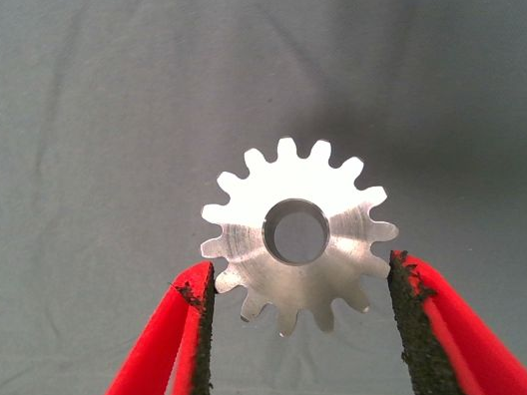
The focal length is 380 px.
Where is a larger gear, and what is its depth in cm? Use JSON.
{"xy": [278, 188], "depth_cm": 9.1}
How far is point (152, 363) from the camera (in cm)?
6.5
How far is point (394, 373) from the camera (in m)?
0.248
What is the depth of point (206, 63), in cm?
16.3
